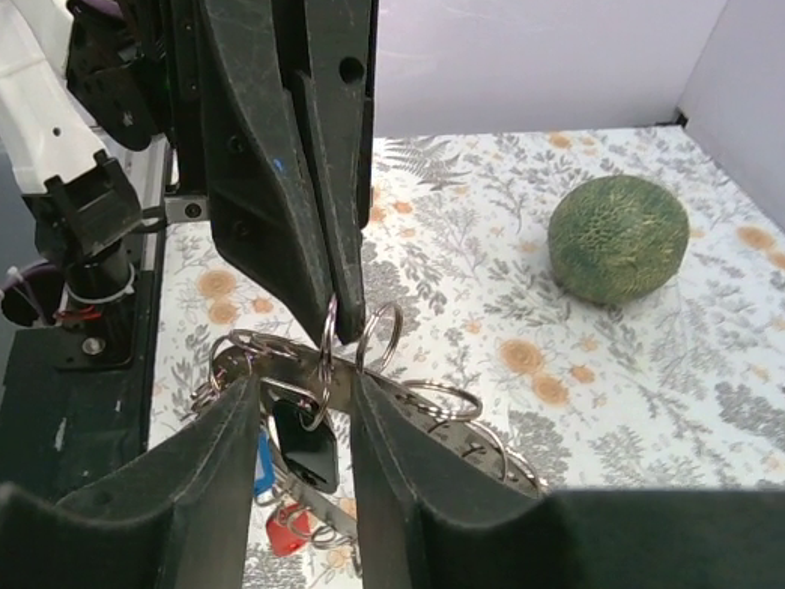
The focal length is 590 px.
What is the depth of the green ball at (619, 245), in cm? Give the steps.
Physical size: about 11.7 cm
Edge pixels: (619, 176), (619, 304)
Size in the image = 304 - 176 = 128 px
Distance from the camera = focal length * physical size / size in the image = 590 * 11.7 / 128 = 53.9 cm
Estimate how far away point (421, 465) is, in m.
0.088
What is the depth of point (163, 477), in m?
0.083
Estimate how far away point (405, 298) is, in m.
0.592
